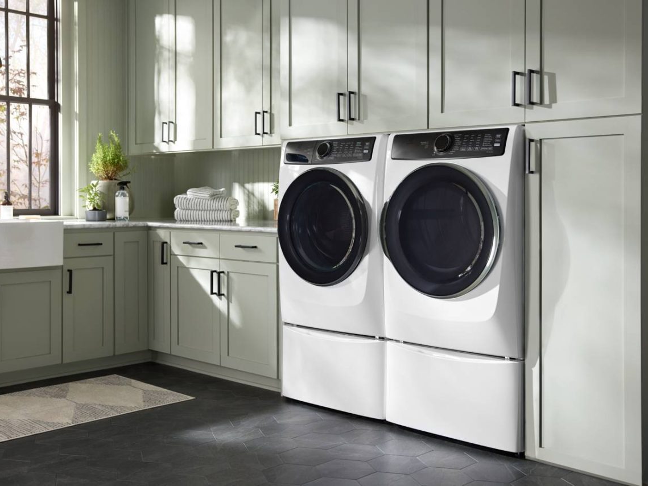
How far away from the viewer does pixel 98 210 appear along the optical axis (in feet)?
14.9

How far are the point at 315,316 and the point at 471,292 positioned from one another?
0.89 m

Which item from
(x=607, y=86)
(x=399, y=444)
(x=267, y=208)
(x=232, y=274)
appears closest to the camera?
(x=607, y=86)

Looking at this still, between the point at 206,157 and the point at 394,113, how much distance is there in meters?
2.23

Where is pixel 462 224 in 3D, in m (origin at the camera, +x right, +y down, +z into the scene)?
(0.55, -0.07, 2.84)

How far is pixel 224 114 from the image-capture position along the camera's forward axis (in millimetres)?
4276

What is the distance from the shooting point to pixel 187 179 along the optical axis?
525cm

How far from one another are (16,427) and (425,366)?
181 centimetres

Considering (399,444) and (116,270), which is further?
(116,270)

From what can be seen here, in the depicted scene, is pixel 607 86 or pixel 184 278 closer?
pixel 607 86

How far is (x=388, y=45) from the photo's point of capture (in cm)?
317

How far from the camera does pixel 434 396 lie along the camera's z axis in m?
2.96

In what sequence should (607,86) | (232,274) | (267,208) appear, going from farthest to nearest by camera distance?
(267,208) → (232,274) → (607,86)

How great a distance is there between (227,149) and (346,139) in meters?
1.18

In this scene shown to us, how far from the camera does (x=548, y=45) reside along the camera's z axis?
8.70 feet

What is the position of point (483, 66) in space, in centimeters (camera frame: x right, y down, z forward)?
(63, -69, 285)

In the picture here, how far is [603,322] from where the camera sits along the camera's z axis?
2.56 metres

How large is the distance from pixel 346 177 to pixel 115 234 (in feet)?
5.63

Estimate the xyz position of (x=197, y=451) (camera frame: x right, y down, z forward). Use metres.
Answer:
(-0.51, 0.83, 2.87)

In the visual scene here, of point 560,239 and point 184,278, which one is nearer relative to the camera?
point 560,239

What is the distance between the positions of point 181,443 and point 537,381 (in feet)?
4.72

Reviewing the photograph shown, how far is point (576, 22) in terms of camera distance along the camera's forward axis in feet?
8.46

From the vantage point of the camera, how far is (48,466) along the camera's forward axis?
2.69 metres
